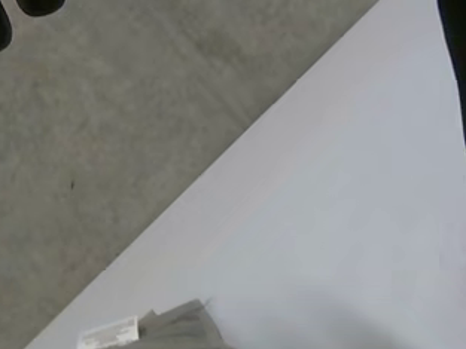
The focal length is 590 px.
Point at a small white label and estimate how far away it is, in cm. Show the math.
Pixel: (119, 333)
Edges: (77, 346), (137, 327)
Size in the image = √((137 − 77)² + (346 − 327)²) = 63 px
Actual size ≈ 4.3 cm
Depth = focal length × actual size ÷ size in the image = 590 × 4.3 ÷ 63 = 40.3 cm
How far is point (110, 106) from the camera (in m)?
0.685
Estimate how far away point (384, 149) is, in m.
0.447
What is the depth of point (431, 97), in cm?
45.8
